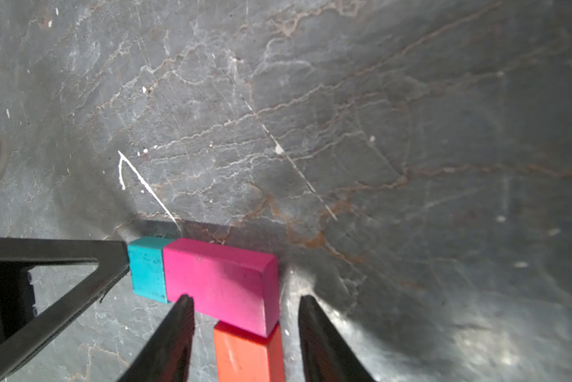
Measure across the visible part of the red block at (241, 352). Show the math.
True size ≈ 3.1 cm
Opposite edges: (215, 352), (282, 352)
Apparent size = 282 - 215 = 67 px
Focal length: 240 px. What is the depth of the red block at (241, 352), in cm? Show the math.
Distance = focal length * true size / apparent size = 240 * 3.1 / 67 = 11.1 cm
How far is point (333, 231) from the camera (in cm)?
9.8
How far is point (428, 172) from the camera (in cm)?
8.1
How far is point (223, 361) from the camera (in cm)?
11.2
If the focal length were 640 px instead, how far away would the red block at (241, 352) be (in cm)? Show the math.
Distance = focal length * true size / apparent size = 640 * 3.1 / 67 = 29.6 cm
